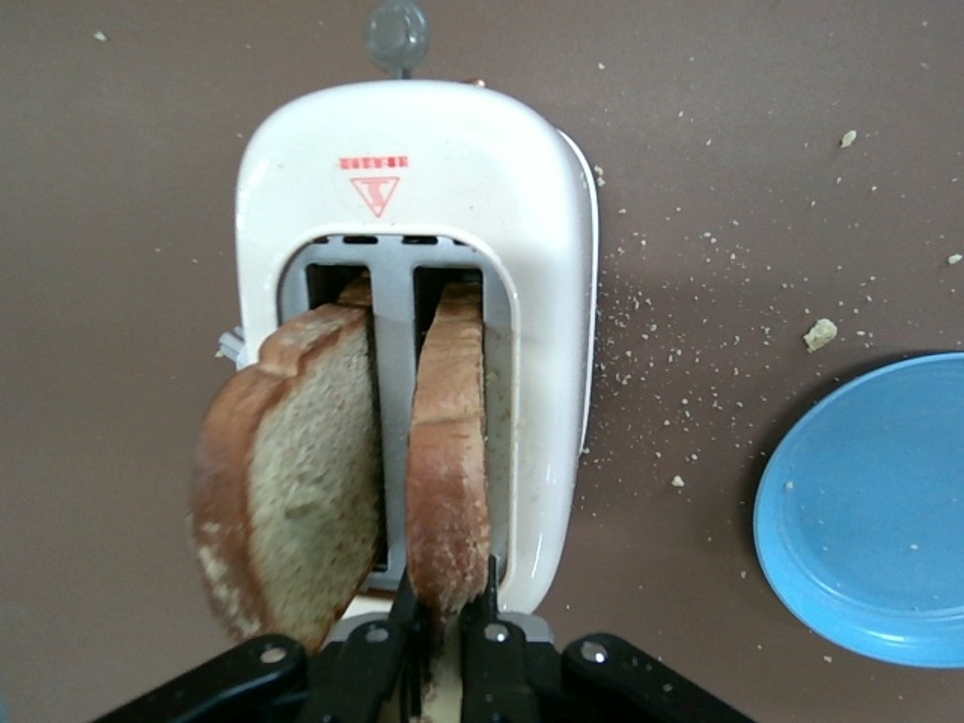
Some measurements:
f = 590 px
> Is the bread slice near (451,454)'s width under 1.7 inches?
yes
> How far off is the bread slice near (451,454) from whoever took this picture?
roughly 5.2 inches
